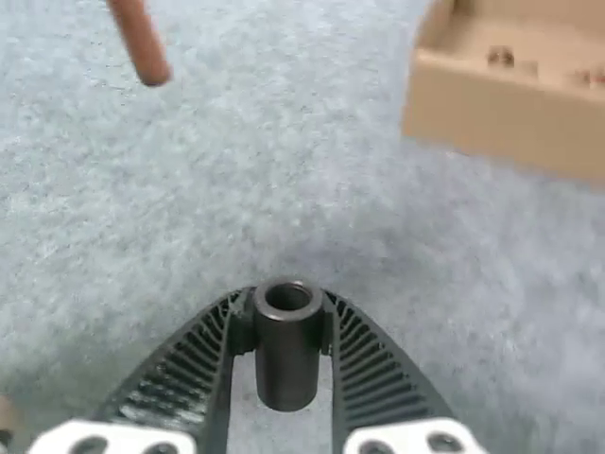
- Need the black sleeve located at (286, 340)'s length.
A: 4 centimeters B: 3 centimeters
- A
- For a 0.9 centimeters opening, is the black sleeve located at (286, 340) narrow enough?
A: Yes B: No
- B
- How far back from the lens is the black sleeve located at (286, 340)?
A: 17 centimeters B: 8 centimeters C: 25 centimeters D: 12 centimeters
- D
